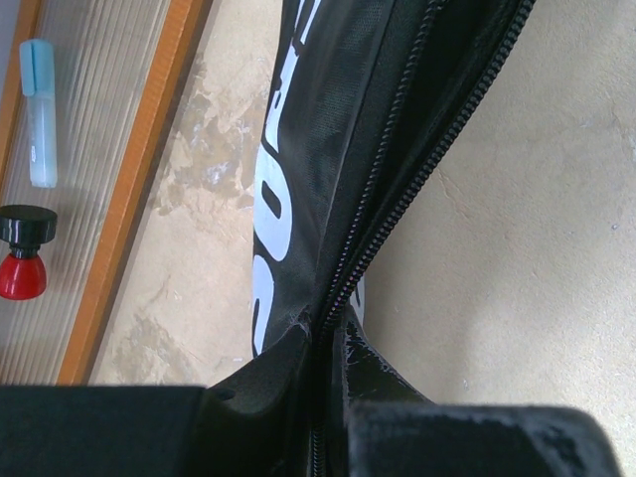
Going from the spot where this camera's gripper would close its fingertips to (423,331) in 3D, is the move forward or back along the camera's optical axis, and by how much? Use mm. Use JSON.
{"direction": "forward", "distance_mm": 102}

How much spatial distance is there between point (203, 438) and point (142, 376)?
0.384 m

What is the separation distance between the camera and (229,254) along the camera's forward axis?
31.9 centimetres

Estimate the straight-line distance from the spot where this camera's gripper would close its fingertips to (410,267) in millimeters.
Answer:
115

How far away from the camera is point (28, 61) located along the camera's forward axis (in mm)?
357

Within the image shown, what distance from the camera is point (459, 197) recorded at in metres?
0.234

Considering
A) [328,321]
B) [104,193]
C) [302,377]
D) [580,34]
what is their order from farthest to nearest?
1. [104,193]
2. [580,34]
3. [328,321]
4. [302,377]

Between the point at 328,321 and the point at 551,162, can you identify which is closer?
the point at 328,321

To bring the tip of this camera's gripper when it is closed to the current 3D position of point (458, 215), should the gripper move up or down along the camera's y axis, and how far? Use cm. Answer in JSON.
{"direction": "up", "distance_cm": 4.0}

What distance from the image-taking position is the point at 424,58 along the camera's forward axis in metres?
0.096

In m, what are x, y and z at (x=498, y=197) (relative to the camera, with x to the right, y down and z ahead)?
(0.098, -0.022, 0.224)

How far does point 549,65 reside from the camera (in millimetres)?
206

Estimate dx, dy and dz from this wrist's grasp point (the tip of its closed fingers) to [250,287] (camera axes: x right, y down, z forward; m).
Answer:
(-0.053, 0.009, 0.164)

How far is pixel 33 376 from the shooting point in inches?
17.04

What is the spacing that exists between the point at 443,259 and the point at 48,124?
0.336 metres

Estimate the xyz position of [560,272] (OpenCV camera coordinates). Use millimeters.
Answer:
(126, 18, 211)

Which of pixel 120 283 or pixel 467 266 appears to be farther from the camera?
pixel 120 283

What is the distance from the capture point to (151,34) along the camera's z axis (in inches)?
13.09

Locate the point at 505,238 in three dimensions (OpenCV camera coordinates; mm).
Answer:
(102, 0, 223)

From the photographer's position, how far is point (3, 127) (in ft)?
1.357

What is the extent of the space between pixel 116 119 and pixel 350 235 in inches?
12.38

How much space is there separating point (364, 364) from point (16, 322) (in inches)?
18.37

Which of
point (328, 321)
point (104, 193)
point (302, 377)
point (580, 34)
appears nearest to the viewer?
point (302, 377)

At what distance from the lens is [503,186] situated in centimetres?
22.2

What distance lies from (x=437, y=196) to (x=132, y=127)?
0.229 meters

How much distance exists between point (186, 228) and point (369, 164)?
0.845ft

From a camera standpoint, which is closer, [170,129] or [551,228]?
[551,228]
